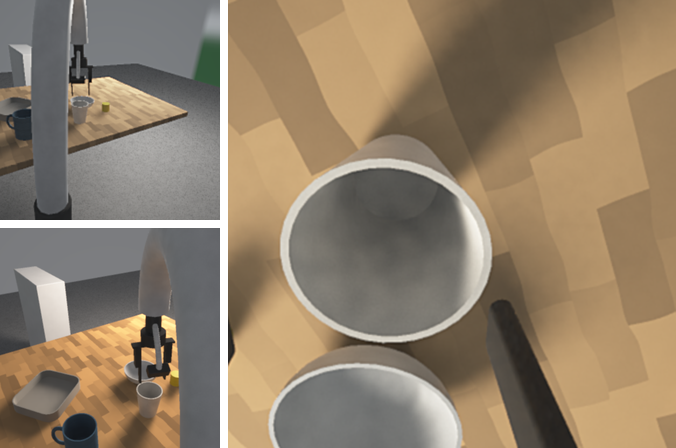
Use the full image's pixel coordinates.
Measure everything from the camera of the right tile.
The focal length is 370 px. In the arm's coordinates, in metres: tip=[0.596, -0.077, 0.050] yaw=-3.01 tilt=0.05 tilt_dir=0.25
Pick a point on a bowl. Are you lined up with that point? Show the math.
Bowl: pixel (366, 419)
Spot straight below the gripper: (389, 174)
Error right in the picture ~ -0.023 m
Error up in the picture ~ -0.203 m
Picture right, in the arm's axes = (cos(yaw), sin(yaw)) = (cos(-3.01), sin(-3.01)) = (-0.991, -0.131)
Picture up, in the arm's axes = (-sin(yaw), cos(yaw)) = (0.131, -0.991)
Move = error right * picture right + error up * picture up = -0.023 * (-0.991, -0.131) + (-0.203) * (0.131, -0.991) = (-0.004, 0.204) m
New position = tip + move = (0.596, -0.077) + (-0.004, 0.204) = (0.592, 0.127) m
Distance to move = sqrt((-0.004)**2 + 0.204**2) = 0.204 m
Lined up (within 0.02 m)? 0.204 >= 0.02, so no
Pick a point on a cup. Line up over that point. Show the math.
Cup: pixel (387, 244)
Spot straight below the gripper: (389, 174)
Error right in the picture ~ -0.001 m
Error up in the picture ~ -0.032 m
Picture right, in the arm's axes = (cos(yaw), sin(yaw)) = (cos(-3.01), sin(-3.01)) = (-0.991, -0.131)
Picture up, in the arm's axes = (-sin(yaw), cos(yaw)) = (0.131, -0.991)
Move = error right * picture right + error up * picture up = -0.001 * (-0.991, -0.131) + (-0.032) * (0.131, -0.991) = (-0.003, 0.032) m
New position = tip + move = (0.596, -0.077) + (-0.003, 0.032) = (0.593, -0.045) m
Distance to move = sqrt((-0.003)**2 + 0.032**2) = 0.032 m
Lined up before the move (within 0.02 m)? 0.032 >= 0.02, so no
